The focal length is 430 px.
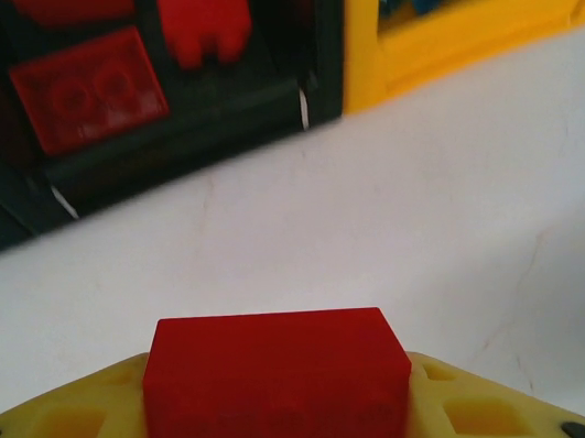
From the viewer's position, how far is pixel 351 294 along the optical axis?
0.20m

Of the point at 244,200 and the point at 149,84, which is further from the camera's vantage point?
the point at 244,200

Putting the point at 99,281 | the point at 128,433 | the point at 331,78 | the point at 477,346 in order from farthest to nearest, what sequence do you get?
1. the point at 477,346
2. the point at 99,281
3. the point at 331,78
4. the point at 128,433

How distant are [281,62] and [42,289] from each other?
140mm

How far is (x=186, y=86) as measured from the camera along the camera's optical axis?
0.18 metres

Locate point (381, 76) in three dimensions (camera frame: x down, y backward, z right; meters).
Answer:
(-0.052, -0.158, 0.032)

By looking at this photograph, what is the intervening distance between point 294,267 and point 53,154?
0.11 metres

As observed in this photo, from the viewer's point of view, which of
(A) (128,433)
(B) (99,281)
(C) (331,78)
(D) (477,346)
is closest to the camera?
(A) (128,433)

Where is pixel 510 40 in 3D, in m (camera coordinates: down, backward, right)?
(-0.071, -0.176, 0.087)

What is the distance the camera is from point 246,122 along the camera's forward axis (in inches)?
5.98

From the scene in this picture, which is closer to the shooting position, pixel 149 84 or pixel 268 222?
pixel 149 84

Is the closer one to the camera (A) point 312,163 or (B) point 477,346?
(A) point 312,163

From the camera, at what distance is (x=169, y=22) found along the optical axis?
15.0cm

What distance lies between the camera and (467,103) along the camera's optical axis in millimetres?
209

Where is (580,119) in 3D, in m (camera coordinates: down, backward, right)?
(-0.050, -0.221, 0.143)

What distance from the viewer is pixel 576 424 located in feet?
0.21

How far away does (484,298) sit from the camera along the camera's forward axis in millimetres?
217

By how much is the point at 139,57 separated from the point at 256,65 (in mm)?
50

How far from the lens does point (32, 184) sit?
131 millimetres

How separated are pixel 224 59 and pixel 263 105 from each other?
0.04 m

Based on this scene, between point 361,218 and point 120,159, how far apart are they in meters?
0.11

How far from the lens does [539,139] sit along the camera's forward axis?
217 millimetres

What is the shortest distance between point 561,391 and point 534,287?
0.189 ft
